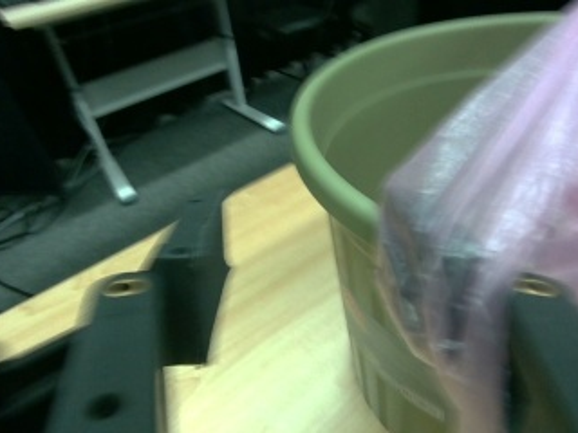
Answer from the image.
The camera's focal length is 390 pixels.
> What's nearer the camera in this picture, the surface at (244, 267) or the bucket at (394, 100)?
bucket at (394, 100)
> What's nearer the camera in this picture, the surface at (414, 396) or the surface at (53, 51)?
surface at (414, 396)
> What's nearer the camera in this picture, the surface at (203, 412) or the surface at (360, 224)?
surface at (360, 224)
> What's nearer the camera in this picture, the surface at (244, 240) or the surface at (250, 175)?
surface at (244, 240)
